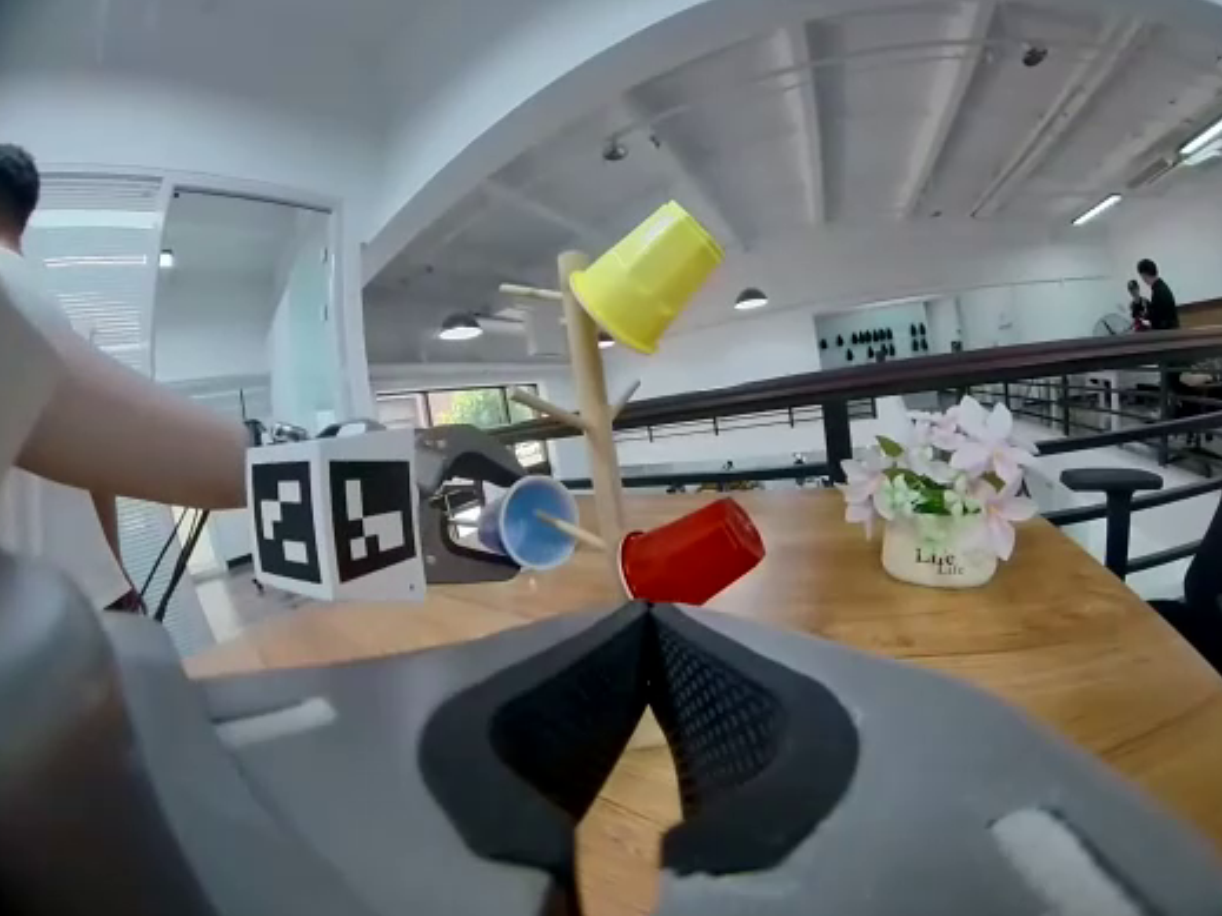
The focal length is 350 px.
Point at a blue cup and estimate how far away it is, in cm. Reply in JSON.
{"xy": [512, 528], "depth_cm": 26.0}
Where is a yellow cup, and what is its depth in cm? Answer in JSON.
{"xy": [636, 290], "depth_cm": 18.8}
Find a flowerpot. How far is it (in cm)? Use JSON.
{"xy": [928, 549], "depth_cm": 28.6}
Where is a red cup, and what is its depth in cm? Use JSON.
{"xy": [683, 561], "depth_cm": 20.4}
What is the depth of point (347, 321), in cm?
145.2
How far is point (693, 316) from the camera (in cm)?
673.5
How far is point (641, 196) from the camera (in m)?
3.887
